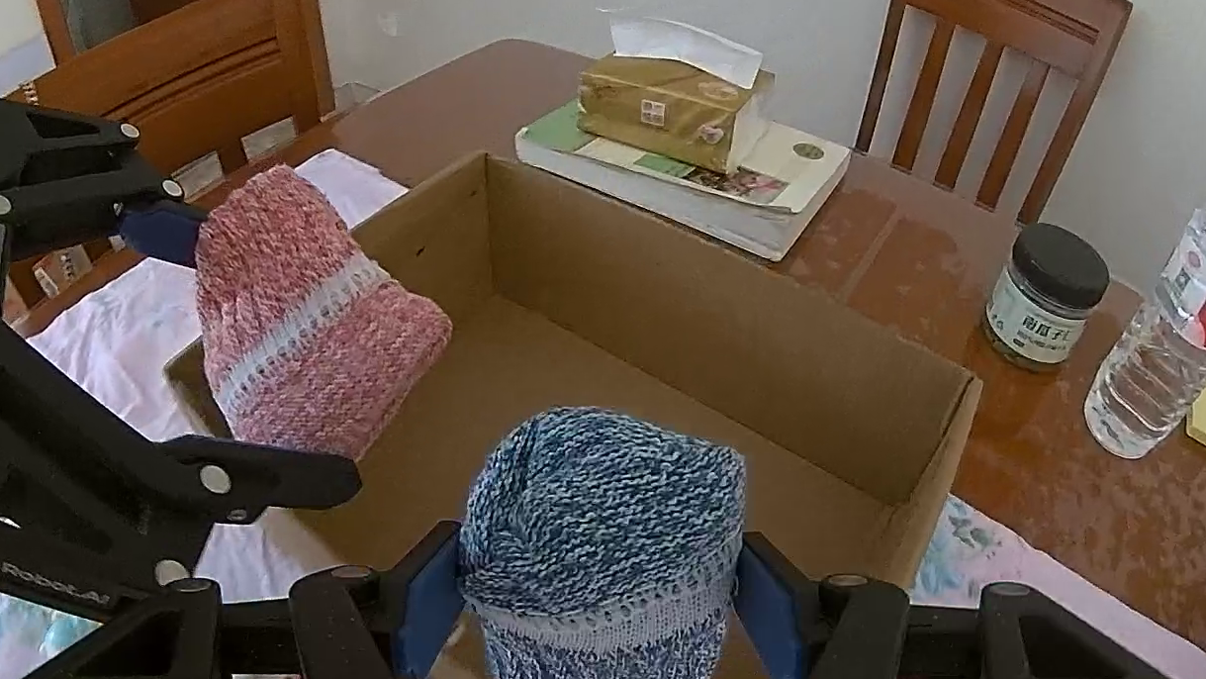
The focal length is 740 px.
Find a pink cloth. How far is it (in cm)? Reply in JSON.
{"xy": [317, 342], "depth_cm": 17.6}
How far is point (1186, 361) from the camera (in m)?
0.328
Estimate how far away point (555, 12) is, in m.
1.520
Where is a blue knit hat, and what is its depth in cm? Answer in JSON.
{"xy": [603, 534], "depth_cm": 11.9}
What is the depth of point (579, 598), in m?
0.116
